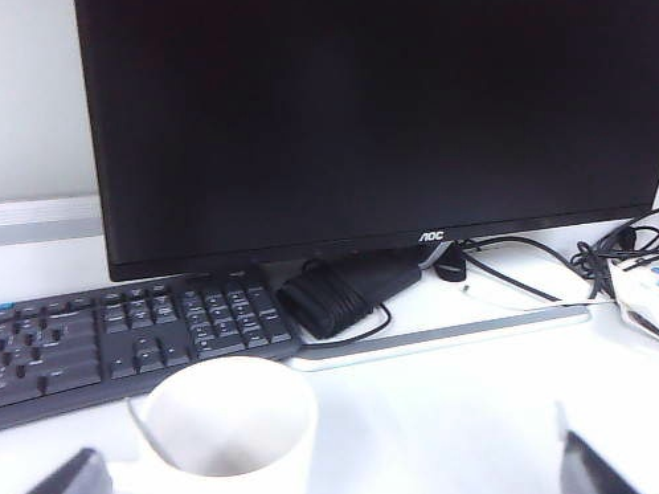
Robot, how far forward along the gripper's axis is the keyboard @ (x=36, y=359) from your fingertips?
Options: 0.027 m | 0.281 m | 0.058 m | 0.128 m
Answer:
0.281 m
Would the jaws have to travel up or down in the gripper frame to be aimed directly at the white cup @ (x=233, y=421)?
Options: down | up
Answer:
down
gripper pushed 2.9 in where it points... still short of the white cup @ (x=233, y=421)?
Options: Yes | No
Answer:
Yes
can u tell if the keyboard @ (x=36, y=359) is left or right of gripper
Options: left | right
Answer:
left
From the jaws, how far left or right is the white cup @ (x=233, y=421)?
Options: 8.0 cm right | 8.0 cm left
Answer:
8.0 cm left
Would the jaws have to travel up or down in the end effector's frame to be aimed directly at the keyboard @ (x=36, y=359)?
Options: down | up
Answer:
down
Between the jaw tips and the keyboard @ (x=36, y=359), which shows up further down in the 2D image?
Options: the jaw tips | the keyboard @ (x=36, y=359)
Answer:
the jaw tips
